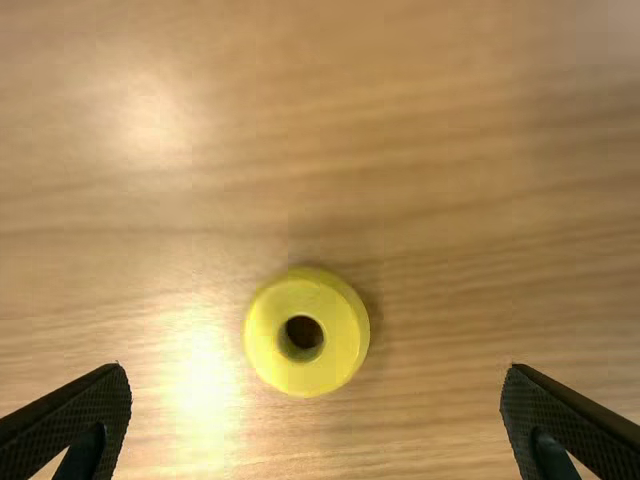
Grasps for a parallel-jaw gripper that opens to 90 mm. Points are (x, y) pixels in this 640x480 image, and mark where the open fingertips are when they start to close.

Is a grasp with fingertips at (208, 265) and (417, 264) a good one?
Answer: No

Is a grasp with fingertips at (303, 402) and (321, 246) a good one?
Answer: Yes

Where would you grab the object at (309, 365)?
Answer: [[238, 279], [385, 370]]

